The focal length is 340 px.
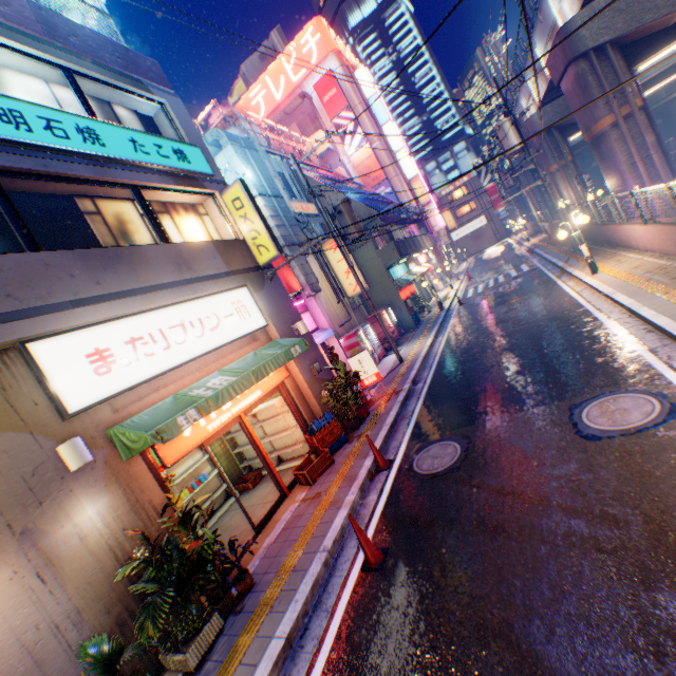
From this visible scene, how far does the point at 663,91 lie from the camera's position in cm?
3906

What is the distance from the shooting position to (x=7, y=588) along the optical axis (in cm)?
420

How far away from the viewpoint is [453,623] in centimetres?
379

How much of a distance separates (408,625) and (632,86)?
20.7 meters

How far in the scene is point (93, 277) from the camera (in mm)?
6289

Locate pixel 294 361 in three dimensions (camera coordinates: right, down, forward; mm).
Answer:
(-1310, 710, 10102)

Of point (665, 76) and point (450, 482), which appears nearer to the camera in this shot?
point (450, 482)

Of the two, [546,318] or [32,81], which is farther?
[546,318]

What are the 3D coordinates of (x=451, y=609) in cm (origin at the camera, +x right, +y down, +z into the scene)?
(132, 317, 394)

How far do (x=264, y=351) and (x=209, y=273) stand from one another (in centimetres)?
246

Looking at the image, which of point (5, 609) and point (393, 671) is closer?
point (393, 671)

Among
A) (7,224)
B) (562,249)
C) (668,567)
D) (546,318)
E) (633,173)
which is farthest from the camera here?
(562,249)

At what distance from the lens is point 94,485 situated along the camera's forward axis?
530cm

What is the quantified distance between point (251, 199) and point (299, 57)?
40.9m

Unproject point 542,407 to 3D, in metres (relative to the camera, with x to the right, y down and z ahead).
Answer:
(4.09, 1.39, 6.77)

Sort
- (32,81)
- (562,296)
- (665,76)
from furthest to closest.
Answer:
(665,76)
(562,296)
(32,81)

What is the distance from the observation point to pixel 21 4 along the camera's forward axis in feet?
24.1

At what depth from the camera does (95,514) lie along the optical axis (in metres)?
5.16

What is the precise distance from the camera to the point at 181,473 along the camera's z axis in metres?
9.41

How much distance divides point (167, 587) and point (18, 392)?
3.68m

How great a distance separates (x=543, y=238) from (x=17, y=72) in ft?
113

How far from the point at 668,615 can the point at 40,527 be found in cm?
716

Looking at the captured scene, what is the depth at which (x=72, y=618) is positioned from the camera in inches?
179
